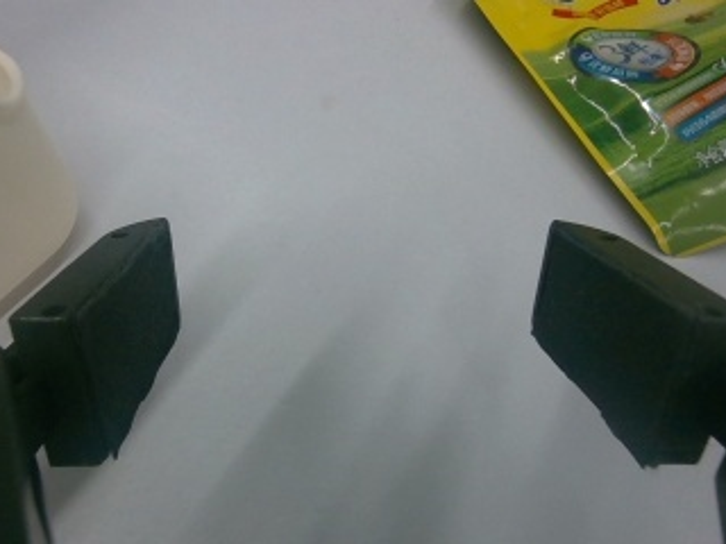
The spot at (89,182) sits 16.7 centimeters from the camera.
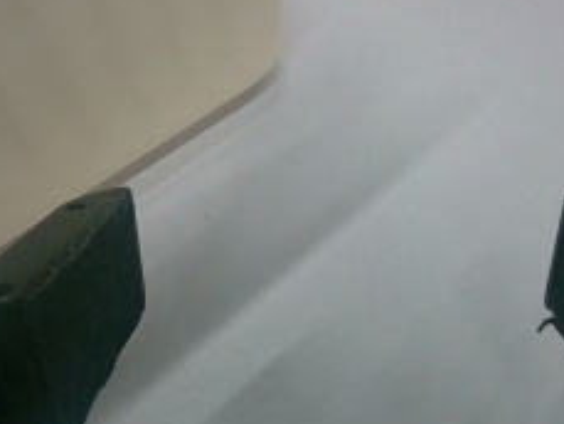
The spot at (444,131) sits 16.7 centimeters from the camera.
